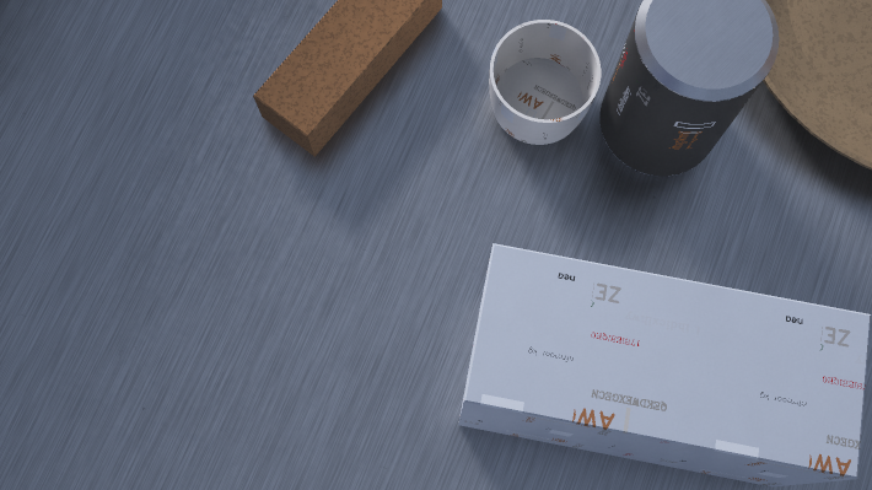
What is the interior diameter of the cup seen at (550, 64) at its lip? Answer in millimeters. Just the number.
55
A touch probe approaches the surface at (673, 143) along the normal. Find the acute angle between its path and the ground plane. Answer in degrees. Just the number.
0
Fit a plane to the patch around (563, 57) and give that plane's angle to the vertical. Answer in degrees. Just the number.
7
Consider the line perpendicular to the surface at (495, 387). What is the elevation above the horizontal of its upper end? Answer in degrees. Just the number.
90
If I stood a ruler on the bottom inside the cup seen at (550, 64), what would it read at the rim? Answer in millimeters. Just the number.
41
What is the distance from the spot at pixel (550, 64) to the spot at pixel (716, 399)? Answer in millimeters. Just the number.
236
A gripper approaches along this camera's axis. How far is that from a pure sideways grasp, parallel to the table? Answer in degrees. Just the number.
76
